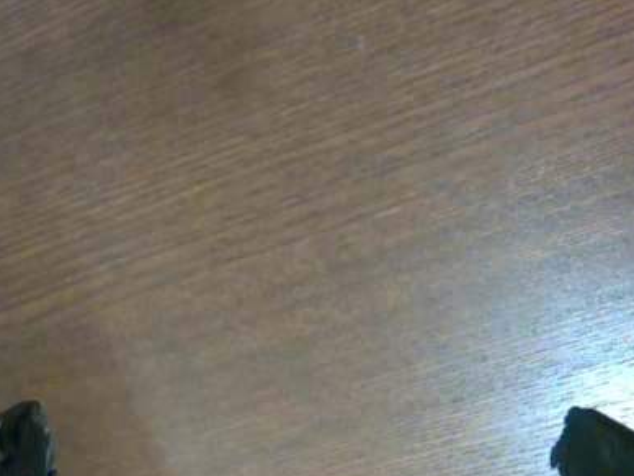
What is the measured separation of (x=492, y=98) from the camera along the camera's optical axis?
0.19 metres

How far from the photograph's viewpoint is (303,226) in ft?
0.68

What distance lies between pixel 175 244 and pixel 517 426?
0.518 ft

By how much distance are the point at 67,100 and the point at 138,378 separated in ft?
0.39

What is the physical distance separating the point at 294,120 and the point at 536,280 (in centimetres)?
11.1

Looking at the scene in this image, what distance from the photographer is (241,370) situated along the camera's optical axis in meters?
0.22

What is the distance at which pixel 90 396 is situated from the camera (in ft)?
0.75

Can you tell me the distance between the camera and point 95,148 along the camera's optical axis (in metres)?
0.21

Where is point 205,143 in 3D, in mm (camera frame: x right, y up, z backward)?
(-43, 36, -203)

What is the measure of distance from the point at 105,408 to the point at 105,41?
0.501 ft

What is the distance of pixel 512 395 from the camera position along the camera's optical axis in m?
0.22

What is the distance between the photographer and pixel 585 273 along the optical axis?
0.670ft

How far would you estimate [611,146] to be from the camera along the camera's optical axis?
19.4cm

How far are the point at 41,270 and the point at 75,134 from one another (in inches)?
2.33

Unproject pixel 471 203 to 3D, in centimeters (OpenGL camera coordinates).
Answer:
(5.8, 1.3, -20.2)

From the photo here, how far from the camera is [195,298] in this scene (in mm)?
216

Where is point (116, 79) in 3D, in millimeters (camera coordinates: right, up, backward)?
(-77, 61, -200)

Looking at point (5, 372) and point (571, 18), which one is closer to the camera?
point (571, 18)

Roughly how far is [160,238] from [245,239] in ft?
0.11

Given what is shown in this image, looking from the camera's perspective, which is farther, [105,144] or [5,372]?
[5,372]
